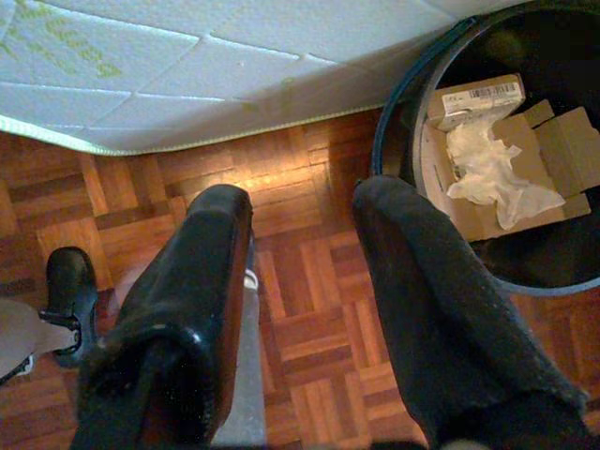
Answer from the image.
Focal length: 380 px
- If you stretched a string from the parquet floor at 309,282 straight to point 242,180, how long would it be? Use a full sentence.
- In the real scene, the parquet floor at 309,282 and point 242,180 are separated by 21.5 cm, point to point.
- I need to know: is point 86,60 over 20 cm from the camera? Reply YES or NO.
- YES
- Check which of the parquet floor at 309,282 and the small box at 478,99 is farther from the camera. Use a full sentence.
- Comparing the parquet floor at 309,282 with the small box at 478,99, the object at greater depth is the parquet floor.
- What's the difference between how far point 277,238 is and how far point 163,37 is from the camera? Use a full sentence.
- The extra depth of point 277,238 over point 163,37 is 40.1 cm.
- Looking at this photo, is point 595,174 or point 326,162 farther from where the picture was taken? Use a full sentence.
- When point 595,174 and point 326,162 are compared by camera distance, the farther is point 326,162.
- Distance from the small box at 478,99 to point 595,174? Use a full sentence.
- The estimated distance from the small box at 478,99 to point 595,174 is 17.0 cm.
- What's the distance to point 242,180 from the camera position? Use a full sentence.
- The depth at point 242,180 is 64.1 cm.
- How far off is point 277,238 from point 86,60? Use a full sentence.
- The segment joining point 86,60 and point 277,238 has a length of 43.3 cm.
